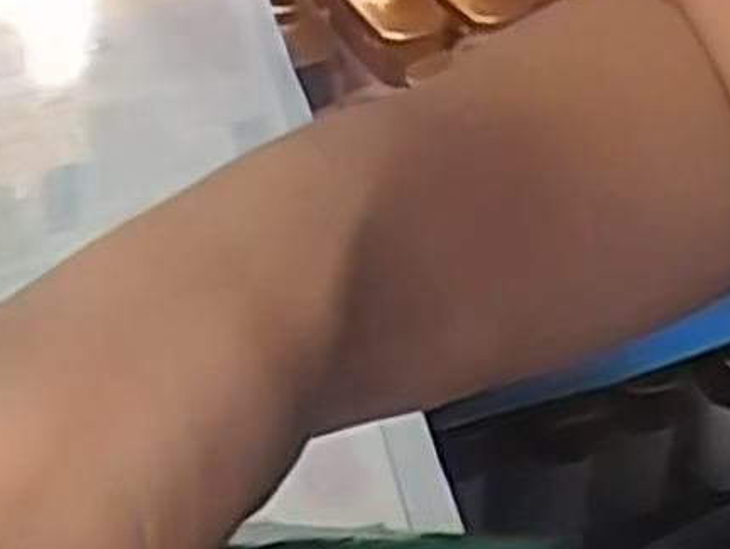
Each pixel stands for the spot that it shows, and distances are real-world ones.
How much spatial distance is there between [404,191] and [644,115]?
88 millimetres

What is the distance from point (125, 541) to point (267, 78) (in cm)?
39.5

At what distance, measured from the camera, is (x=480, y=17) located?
93.0 cm

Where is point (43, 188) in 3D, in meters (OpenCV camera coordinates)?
(-0.121, -0.032, 0.478)

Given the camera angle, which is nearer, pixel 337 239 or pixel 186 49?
pixel 337 239

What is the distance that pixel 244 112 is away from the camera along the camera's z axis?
1.659 feet

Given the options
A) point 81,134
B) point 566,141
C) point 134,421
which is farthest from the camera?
point 81,134

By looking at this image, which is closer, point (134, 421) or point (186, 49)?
point (134, 421)

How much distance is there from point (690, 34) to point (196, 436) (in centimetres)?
18.6

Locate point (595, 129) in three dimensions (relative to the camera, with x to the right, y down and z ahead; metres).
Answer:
(0.048, -0.030, 0.270)

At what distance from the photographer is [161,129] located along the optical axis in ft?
1.652

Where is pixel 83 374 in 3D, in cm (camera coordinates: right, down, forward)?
(-3.3, 1.2, 15.2)

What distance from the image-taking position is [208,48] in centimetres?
53.5

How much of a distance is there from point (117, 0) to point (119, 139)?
92 millimetres

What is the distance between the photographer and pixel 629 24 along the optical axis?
0.301m

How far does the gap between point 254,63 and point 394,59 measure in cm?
38.9

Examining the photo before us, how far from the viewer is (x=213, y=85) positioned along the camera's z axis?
1.705ft

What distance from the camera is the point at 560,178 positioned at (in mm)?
258

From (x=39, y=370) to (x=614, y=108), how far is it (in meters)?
0.161

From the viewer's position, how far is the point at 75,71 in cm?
53.1

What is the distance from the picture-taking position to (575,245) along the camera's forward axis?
265 millimetres

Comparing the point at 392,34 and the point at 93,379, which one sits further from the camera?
the point at 392,34

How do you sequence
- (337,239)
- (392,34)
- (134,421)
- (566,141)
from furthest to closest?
(392,34) > (566,141) > (337,239) > (134,421)
